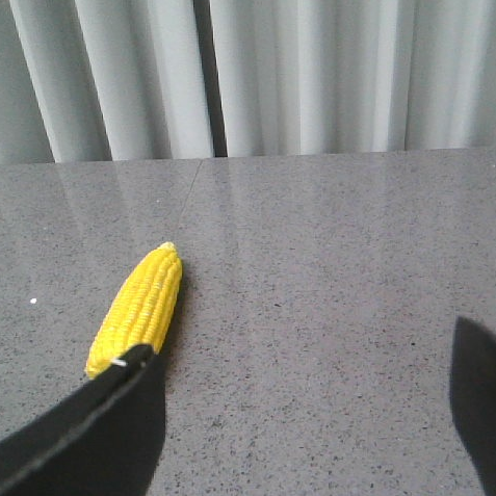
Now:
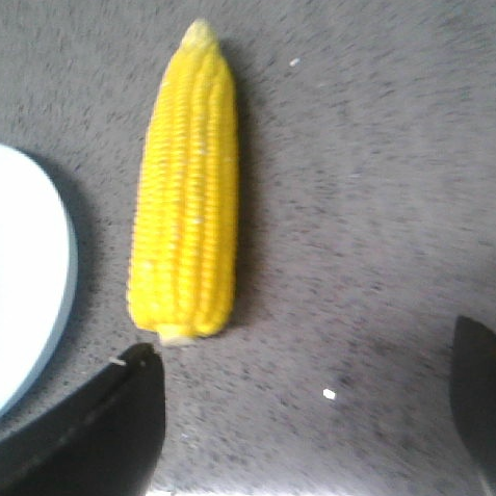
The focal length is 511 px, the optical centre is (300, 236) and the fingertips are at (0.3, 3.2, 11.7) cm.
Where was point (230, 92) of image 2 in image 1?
[180, 272]
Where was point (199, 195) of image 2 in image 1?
[152, 304]
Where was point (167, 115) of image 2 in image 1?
[142, 271]
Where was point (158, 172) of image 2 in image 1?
[129, 292]
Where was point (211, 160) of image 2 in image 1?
[162, 293]
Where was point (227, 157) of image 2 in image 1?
[170, 297]
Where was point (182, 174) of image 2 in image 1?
[144, 293]
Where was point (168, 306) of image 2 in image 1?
[119, 348]
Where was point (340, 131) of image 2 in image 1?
[240, 304]
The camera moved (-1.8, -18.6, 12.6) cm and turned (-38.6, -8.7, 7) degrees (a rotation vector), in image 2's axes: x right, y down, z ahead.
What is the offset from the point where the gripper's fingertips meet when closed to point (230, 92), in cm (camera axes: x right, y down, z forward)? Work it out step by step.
Match in image 1: (180, 272)
Lens distortion: small
Corrected for the turn = (180, 272) rotated by (38.6, 8.7, -7) degrees = (229, -98)
Disparity in y = -98 - 92 = -190 px
Pixels from centre = -98 - 236 = -334 px
Depth = (focal length * move down - pixels from centre * move ahead) / disparity = (511 * (-18.6) - (-334) * 12.6) / (-190) = (-9504.6 - (-4208.4)) / (-190) = -5296.2 / (-190) = 27.9 cm
Right of the camera = (x - centre x) * depth / focal length = (230 - 300) * 27.9 / 511 = -3.8 cm
Down from the camera = (y - centre y) * depth / focal length = (92 - 236) * 27.9 / 511 = -7.9 cm
Offset = (right, down, depth) - fingertips = (-3.8, -7.9, 27.9) - (0.3, 3.2, 11.7) = (-4.1, -11.1, 16.2) cm
Between the fingers? no
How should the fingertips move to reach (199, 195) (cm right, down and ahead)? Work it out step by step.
Match in image 1: (152, 304)
Lens distortion: small
Corrected for the turn = (152, 304) rotated by (38.6, 8.7, -7) degrees = (208, -51)
Disparity in y = -51 - 195 = -246 px
Pixels from centre = -51 - 236 = -287 px
Depth = (focal length * move down - pixels from centre * move ahead) / disparity = (511 * (-18.6) - (-287) * 12.6) / (-246) = (-9504.6 - (-3616.2)) / (-246) = -5888.4 / (-246) = 23.9 cm
Right of the camera = (x - centre x) * depth / focal length = (199 - 300) * 23.9 / 511 = -4.7 cm
Down from the camera = (y - centre y) * depth / focal length = (195 - 236) * 23.9 / 511 = -1.9 cm
Offset = (right, down, depth) - fingertips = (-4.7, -1.9, 23.9) - (0.3, 3.2, 11.7) = (-5.0, -5.1, 12.2) cm
Between the fingers? no
